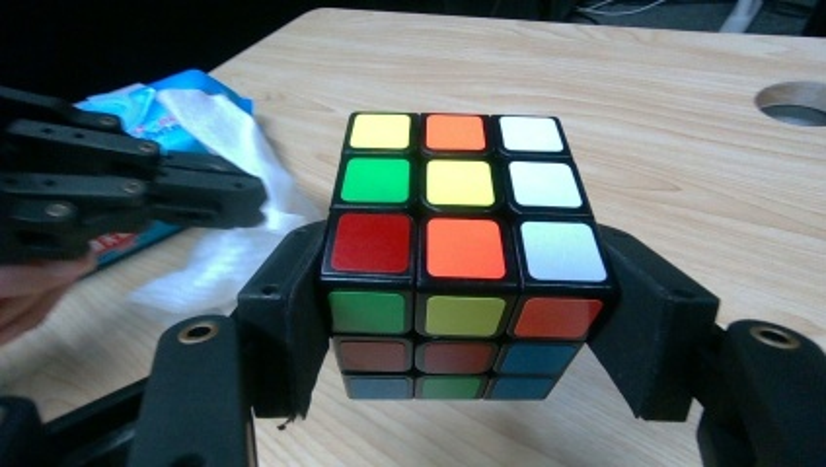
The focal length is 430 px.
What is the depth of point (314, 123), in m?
0.37
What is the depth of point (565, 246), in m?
0.08
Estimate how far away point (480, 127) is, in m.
0.10
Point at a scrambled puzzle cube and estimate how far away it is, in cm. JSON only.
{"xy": [458, 242], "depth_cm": 7.8}
